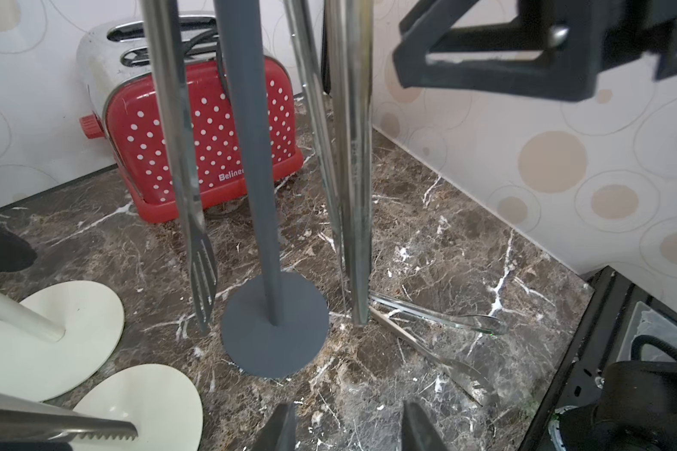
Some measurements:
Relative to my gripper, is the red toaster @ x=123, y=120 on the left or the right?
Left.
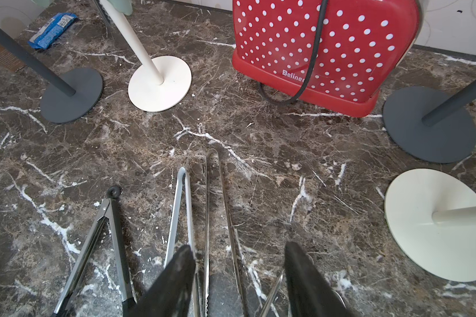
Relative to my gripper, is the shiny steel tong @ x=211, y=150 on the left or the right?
Left.
